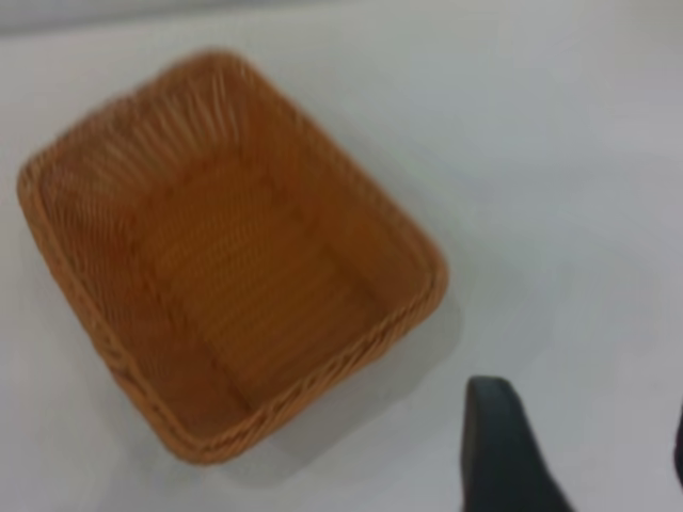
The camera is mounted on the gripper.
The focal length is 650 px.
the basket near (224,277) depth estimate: 49.3 centimeters.
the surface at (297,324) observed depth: 46.6 centimeters.
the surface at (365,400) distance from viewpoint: 43.8 centimeters.
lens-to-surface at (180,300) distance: 48.8 centimeters.
